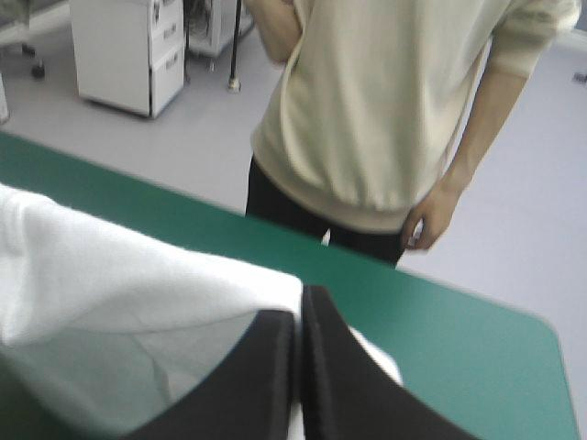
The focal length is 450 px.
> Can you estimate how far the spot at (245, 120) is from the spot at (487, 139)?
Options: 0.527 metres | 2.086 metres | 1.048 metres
2.086 metres
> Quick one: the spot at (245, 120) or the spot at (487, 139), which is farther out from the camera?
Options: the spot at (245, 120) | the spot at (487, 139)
the spot at (245, 120)
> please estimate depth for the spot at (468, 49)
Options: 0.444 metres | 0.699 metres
0.699 metres
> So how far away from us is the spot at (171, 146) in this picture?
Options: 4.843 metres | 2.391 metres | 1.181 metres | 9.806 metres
2.391 metres
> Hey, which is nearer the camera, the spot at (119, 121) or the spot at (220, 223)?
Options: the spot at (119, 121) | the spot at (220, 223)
the spot at (220, 223)
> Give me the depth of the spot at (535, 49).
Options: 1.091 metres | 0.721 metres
0.721 metres
